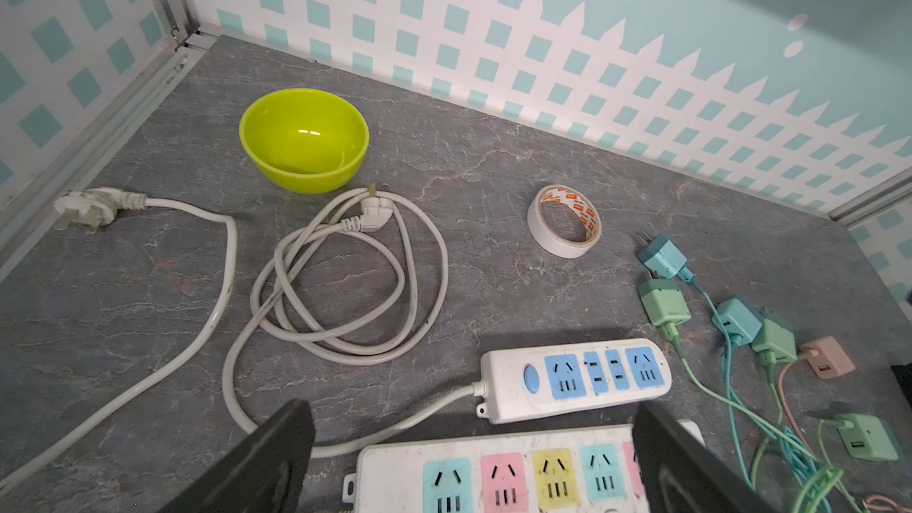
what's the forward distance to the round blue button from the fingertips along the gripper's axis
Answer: Approximately 5.3 in.
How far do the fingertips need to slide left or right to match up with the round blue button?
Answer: About 2.1 in to the right, I think.
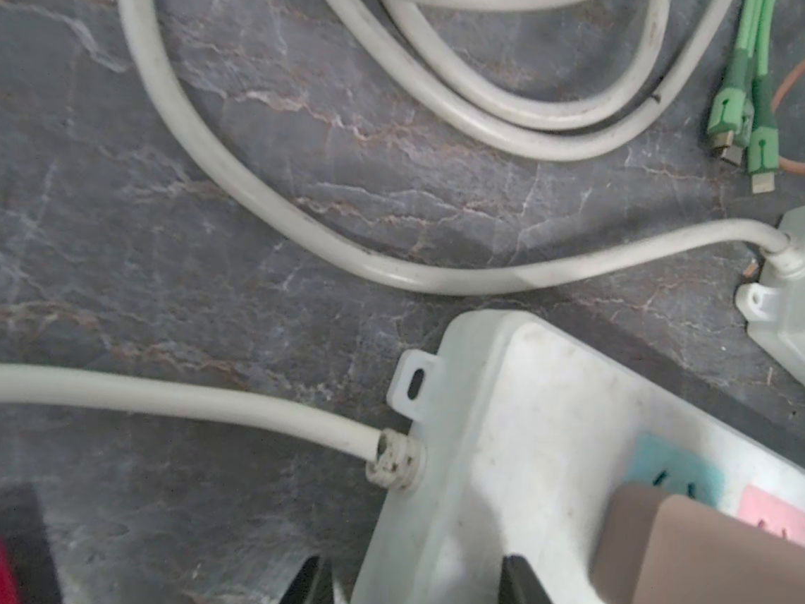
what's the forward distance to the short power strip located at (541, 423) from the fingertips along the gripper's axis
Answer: Approximately 0.7 in.
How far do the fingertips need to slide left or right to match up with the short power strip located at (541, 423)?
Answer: About 1.1 in to the right, I think.
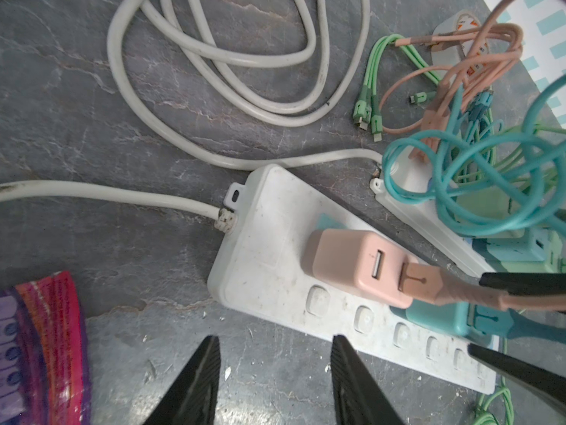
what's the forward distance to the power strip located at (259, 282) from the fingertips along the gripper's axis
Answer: Approximately 1.6 in.
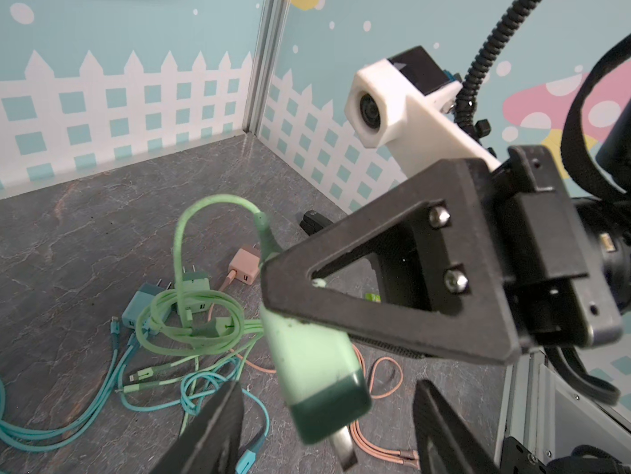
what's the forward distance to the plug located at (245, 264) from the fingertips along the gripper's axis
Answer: Approximately 12.0 in.
